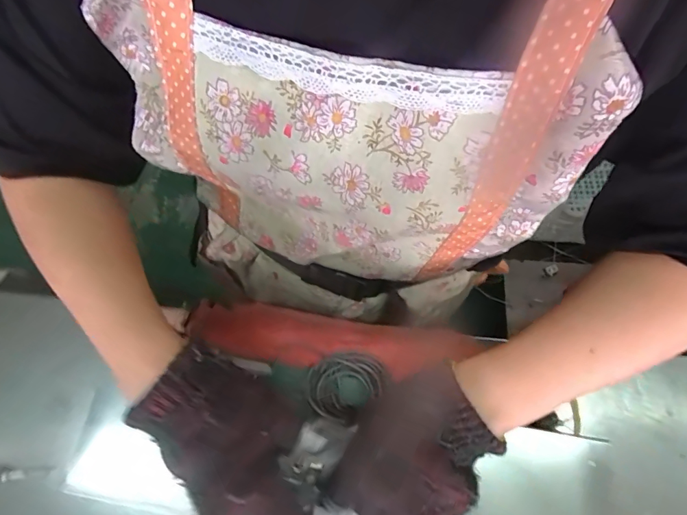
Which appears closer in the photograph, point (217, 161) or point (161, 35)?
point (161, 35)

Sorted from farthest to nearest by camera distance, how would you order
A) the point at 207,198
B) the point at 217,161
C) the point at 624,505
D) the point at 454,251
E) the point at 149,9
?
the point at 624,505 → the point at 207,198 → the point at 454,251 → the point at 217,161 → the point at 149,9

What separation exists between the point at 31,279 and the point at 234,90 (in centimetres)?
74.8

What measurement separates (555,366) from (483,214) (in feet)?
0.41

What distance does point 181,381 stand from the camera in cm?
26.3

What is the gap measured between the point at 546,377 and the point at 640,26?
0.709ft

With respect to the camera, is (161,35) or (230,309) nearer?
(161,35)

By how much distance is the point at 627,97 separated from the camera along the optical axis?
188 millimetres

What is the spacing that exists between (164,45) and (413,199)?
0.521 ft

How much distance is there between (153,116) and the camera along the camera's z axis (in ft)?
0.92

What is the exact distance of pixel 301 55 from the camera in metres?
0.22

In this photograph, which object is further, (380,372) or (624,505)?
(624,505)

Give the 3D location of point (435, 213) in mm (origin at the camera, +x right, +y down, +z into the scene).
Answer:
(54, -26, 258)

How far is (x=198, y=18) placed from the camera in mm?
222

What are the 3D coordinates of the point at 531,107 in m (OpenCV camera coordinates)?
(0.089, -0.071, 0.208)

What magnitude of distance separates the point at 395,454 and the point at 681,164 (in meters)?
0.25

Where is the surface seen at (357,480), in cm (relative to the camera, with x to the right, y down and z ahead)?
(1.0, 15.2, 29.9)

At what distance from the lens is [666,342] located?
0.971 feet

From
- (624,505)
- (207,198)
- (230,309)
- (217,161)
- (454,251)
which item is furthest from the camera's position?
(624,505)

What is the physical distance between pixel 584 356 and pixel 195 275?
4.171ft

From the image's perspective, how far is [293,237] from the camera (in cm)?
33.6

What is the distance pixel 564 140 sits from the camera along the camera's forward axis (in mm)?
212

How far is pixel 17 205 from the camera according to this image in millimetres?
321
